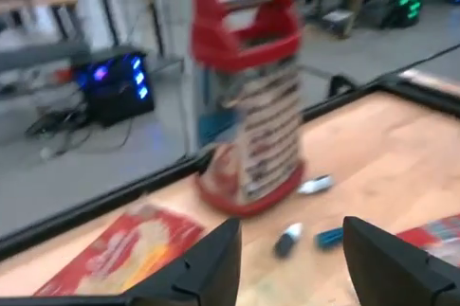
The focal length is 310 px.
In camera coordinates, the computer tower has a depth of 225 centimetres.
Edge to edge, the computer tower spans 49 centimetres.
